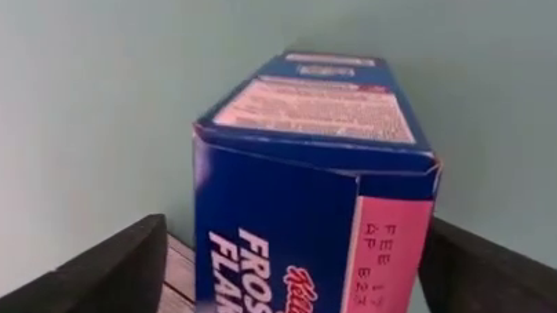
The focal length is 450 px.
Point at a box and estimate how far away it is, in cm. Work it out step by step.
Position in the image: (319, 164)
Opposite edges: (196, 226), (426, 226)
Apparent size = 426 - 196 = 230 px
Actual size ~ 4.0 cm
Depth = focal length * actual size / apparent size = 450 * 4.0 / 230 = 7.8 cm
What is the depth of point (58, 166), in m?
0.230
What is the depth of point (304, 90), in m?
0.115
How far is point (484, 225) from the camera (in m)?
0.196
